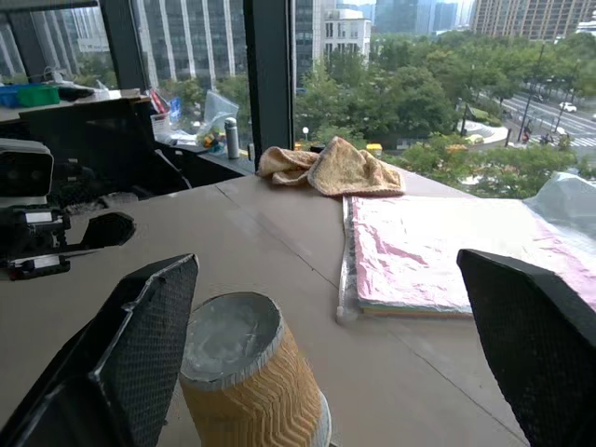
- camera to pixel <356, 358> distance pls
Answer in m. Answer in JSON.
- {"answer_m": 0.347}
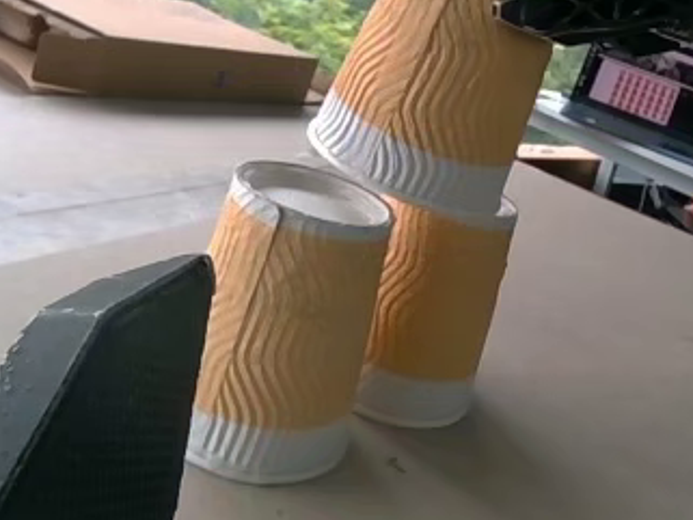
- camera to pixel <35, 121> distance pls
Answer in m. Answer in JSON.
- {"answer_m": 0.517}
